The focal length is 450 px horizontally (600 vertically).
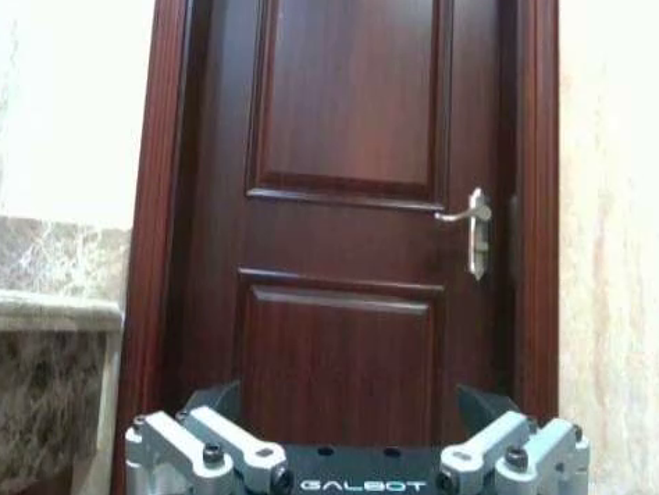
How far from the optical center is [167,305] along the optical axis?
0.884 metres

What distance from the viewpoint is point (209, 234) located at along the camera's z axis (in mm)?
987

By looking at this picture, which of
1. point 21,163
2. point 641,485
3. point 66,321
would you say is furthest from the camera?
point 21,163

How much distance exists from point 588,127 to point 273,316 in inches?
27.97

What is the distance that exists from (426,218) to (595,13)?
18.55 inches

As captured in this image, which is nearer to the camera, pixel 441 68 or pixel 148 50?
pixel 148 50

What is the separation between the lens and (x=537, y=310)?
0.851 metres

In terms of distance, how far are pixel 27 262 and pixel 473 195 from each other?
0.917m

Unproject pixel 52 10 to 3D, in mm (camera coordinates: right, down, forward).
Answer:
(-597, -383, 959)

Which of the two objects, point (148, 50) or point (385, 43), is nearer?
point (148, 50)

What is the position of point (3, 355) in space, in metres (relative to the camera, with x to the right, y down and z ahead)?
(-0.428, 0.106, 0.586)

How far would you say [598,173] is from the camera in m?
0.896

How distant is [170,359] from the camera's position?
0.897m

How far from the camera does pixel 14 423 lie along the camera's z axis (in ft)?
2.007

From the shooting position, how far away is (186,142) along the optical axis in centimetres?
94.1

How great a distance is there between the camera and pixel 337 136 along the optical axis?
3.318 feet

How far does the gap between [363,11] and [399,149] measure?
26.0cm

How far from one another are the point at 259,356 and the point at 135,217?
12.89 inches

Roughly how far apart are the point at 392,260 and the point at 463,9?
0.473 m

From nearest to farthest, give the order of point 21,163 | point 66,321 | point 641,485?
point 66,321
point 641,485
point 21,163

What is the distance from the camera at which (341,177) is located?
100.1 centimetres

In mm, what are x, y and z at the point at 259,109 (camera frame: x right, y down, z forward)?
(-158, -236, 1019)

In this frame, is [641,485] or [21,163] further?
[21,163]
